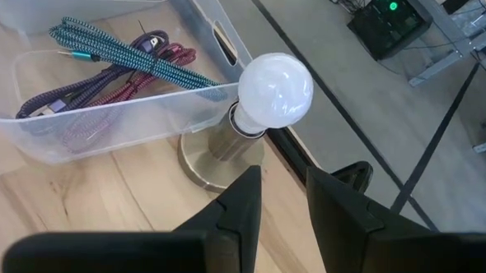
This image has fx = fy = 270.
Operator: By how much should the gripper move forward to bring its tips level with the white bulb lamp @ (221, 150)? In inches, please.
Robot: Around 5.9 inches
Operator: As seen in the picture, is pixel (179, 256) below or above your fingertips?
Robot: Below
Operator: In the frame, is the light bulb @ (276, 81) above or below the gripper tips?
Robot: Above
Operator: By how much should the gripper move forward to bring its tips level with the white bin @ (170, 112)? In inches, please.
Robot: Around 4.7 inches
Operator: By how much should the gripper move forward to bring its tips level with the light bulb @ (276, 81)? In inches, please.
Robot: Around 3.9 inches
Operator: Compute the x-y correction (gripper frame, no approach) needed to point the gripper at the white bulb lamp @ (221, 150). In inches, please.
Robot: 2.0 inches to the left, then 2.3 inches down
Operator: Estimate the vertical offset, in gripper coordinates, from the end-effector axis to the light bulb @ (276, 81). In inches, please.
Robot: 0.8 inches up
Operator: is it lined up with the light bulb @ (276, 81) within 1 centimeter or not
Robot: No
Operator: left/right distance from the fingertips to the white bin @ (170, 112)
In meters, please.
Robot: 0.087 meters to the left
